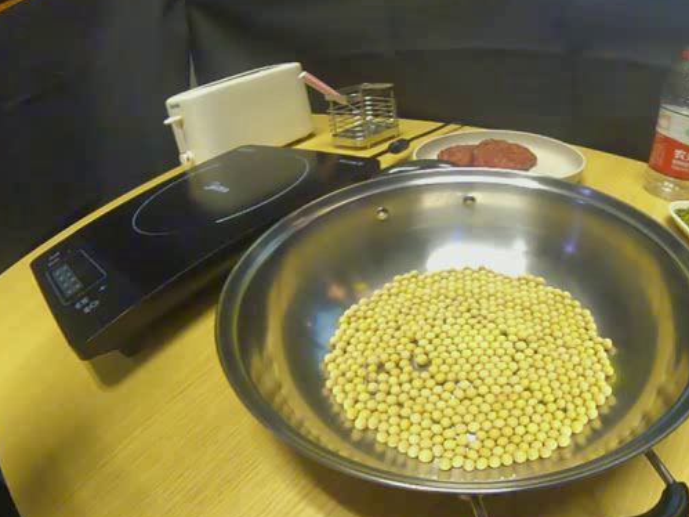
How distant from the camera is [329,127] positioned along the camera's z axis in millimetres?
816

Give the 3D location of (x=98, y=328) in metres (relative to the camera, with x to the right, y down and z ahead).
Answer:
(-0.179, 0.044, 0.281)

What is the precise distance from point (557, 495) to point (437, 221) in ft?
0.755

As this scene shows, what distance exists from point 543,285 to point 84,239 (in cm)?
44.8

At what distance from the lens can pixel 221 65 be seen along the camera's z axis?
3.104 ft

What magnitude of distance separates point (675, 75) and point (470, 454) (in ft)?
1.657

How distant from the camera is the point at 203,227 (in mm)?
383

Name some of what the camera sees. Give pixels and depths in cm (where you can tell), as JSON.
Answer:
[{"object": "toaster", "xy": [239, 109], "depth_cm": 62.7}, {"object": "pot", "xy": [470, 328], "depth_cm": 26.4}, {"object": "bottle", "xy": [681, 123], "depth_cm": 37.4}, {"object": "wire holder", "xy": [370, 114]}, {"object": "induction cooktop", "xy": [193, 224], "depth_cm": 39.2}]

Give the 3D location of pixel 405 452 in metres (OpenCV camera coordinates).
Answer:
(0.028, 0.109, 0.200)

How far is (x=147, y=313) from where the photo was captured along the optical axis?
30.8 centimetres

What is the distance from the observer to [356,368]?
0.829 feet

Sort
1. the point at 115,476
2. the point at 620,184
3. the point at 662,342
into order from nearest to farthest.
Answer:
the point at 662,342 → the point at 115,476 → the point at 620,184

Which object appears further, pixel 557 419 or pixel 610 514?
pixel 557 419

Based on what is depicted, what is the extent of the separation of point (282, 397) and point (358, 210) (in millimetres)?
167

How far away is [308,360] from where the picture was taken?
255mm

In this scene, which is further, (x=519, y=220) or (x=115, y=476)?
(x=519, y=220)

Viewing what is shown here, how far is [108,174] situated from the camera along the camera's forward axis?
1.166 m

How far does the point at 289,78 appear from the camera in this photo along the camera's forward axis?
670 mm
